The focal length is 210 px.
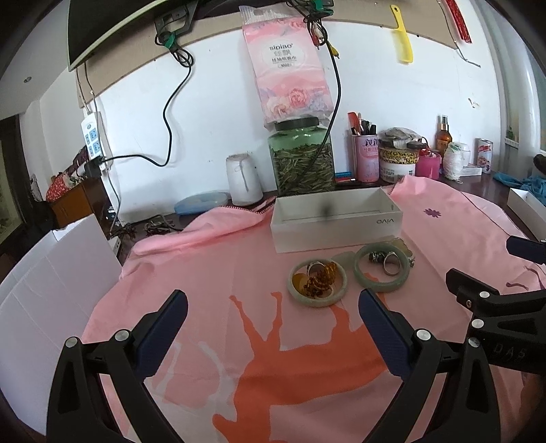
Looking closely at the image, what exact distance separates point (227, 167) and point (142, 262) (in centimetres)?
26.9

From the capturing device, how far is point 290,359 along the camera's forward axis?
0.530ft

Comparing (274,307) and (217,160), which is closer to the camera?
(274,307)

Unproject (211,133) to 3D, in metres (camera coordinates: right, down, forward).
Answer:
(-0.152, -0.240, 0.454)

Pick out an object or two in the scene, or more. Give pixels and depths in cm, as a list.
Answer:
- open white vivo box [335,221]: 26.4 cm

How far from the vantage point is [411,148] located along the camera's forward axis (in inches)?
15.10

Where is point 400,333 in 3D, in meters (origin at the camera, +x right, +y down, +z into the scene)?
(0.050, 0.040, 0.065)

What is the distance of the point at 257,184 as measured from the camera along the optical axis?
0.47 m

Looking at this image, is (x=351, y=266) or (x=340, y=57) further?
(x=340, y=57)

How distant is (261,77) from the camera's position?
305 millimetres

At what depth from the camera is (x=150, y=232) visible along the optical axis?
18.56 inches

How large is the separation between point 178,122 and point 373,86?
1.628 ft

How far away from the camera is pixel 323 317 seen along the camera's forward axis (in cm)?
19.4

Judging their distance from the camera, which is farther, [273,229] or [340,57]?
[340,57]

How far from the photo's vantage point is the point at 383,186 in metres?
0.41

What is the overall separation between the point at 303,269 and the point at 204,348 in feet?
0.49

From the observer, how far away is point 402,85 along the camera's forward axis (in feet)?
1.24

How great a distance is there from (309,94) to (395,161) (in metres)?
0.25
